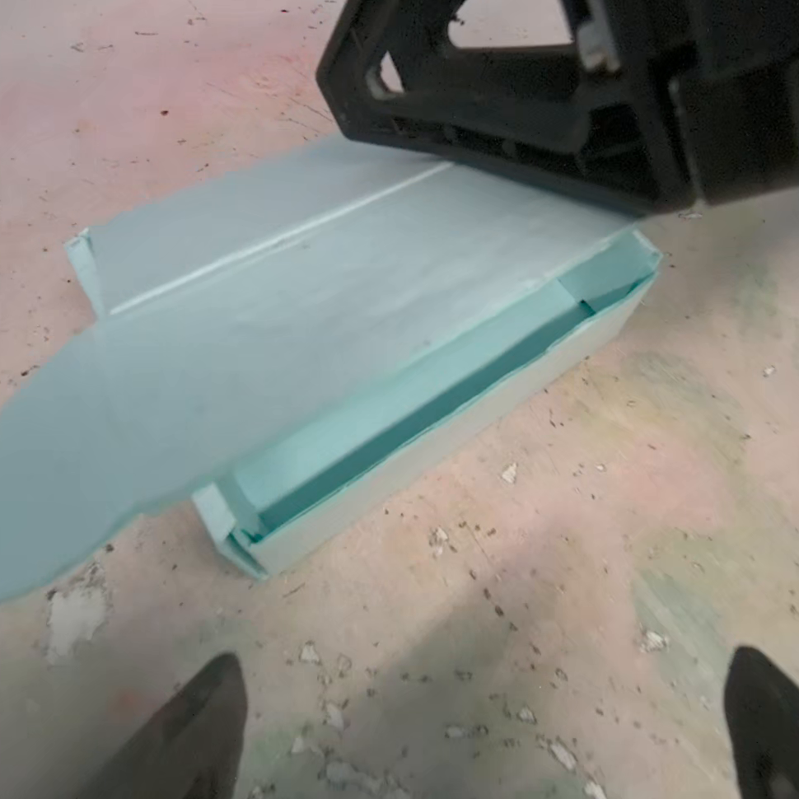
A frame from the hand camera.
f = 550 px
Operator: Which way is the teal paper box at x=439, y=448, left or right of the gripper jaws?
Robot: left
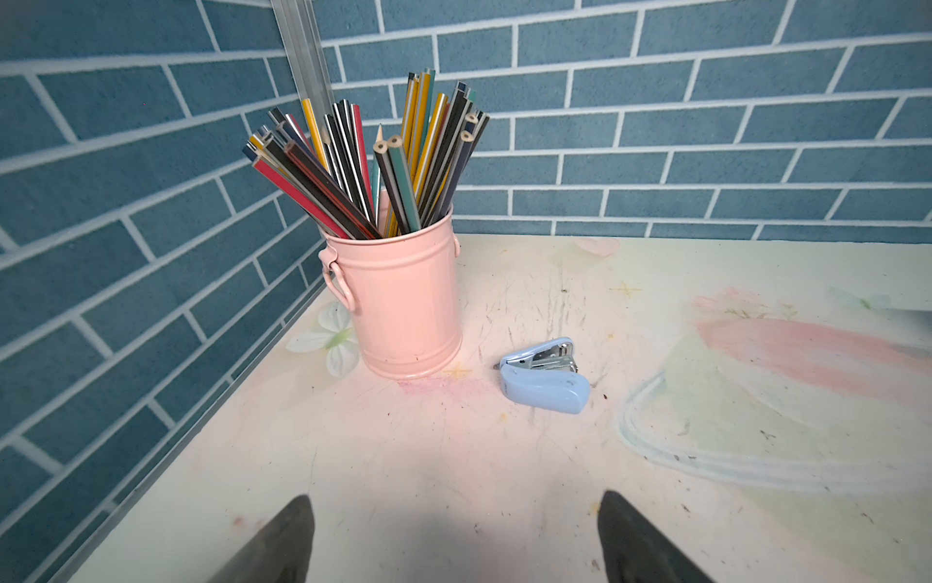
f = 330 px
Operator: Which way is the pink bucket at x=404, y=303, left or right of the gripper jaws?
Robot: left
